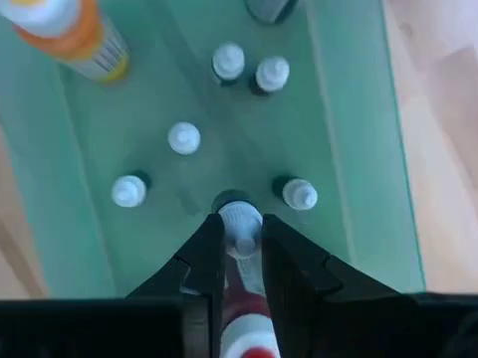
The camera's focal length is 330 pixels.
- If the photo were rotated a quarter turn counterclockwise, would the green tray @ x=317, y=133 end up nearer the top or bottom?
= top
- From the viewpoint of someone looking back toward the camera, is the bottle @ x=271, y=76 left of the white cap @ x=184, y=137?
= yes
